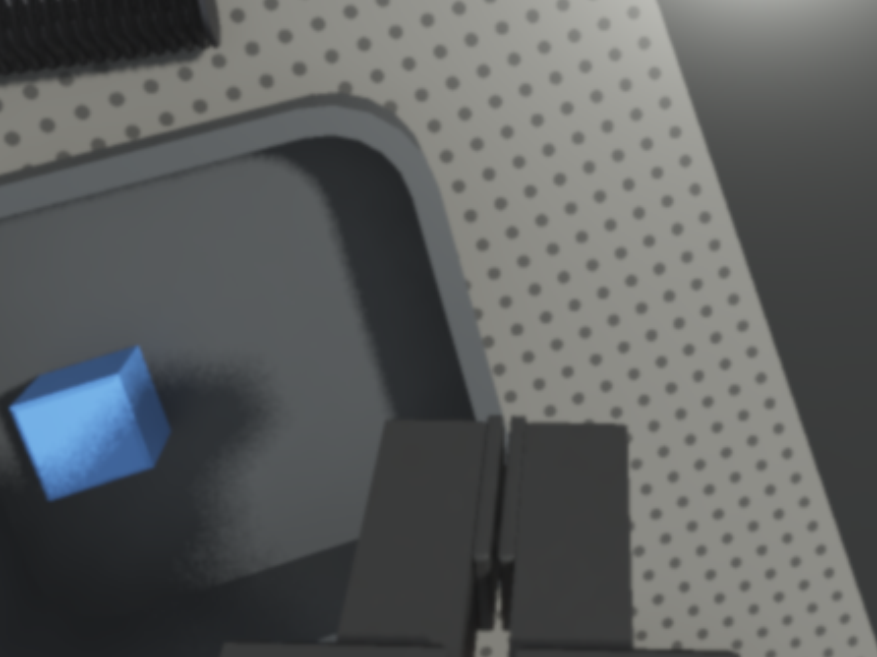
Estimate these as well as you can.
Query: Is the closest approach of the TCP's axis to the block at pixel <92, 422> within 5 cm? Yes or no?
Result: No.
Query: Is the closest approach of the TCP's axis to the bolt at pixel <70, 23> within 5 cm? Yes or no?
Result: No.
Query: Is the closest approach of the TCP's axis to the tray at pixel <241, 367> within 5 cm? Yes or no?
Result: No.
Query: How far are the pincers' tips from the surface at <145, 96>? (Unit: cm)
Result: Around 15.1 cm.
Query: How far does the hand have to reach forward to get level with the bolt at pixel <70, 23>? (Unit: cm)
Result: Around 10.2 cm.
